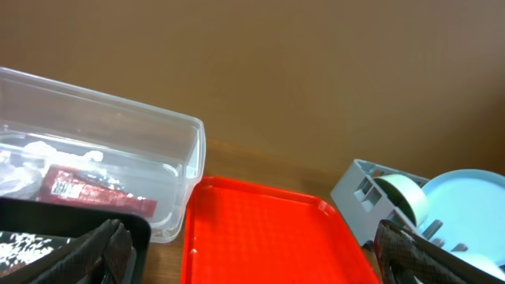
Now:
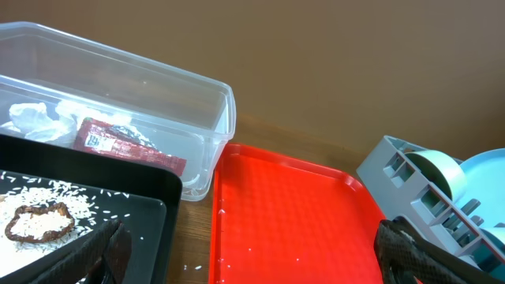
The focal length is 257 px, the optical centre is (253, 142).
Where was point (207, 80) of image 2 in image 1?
[179, 116]
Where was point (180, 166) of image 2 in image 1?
[150, 208]
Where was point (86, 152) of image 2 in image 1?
[50, 203]
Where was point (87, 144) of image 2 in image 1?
[53, 192]
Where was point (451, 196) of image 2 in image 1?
[415, 220]
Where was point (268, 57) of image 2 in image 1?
[241, 87]
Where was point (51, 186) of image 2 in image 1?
[13, 240]
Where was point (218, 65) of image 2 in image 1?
[193, 95]
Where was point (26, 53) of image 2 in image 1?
out of view
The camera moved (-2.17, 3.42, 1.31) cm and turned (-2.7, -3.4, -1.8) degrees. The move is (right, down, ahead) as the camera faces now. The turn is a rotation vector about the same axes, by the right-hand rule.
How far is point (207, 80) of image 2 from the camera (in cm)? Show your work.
In image 1: (179, 116)
Lens distortion: small
Corrected for the turn = (179, 116) rotated by (2.7, 3.4, 1.8) degrees = (196, 102)
Shift in y = 102 − 80 = 22 px
Pixels from centre = 102 − 142 = -40 px
Depth = (focal length × move down − pixels from centre × move ahead) / shift = (257 × 3.42 − (-40) × 1.31) / 22 = (878.94 − (-52.4)) / 22 = 931.34 / 22 = 42.3 cm
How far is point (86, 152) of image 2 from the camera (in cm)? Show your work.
In image 1: (50, 203)
Lens distortion: small
Corrected for the turn = (50, 203) rotated by (2.7, 3.4, 1.8) degrees = (74, 182)
Shift in y = 182 − 152 = 30 px
Pixels from centre = 182 − 142 = 40 px
Depth = (focal length × move down − pixels from centre × move ahead) / shift = (257 × 3.42 − 40 × 1.31) / 30 = (878.94 − 52.4) / 30 = 826.54 / 30 = 27.6 cm
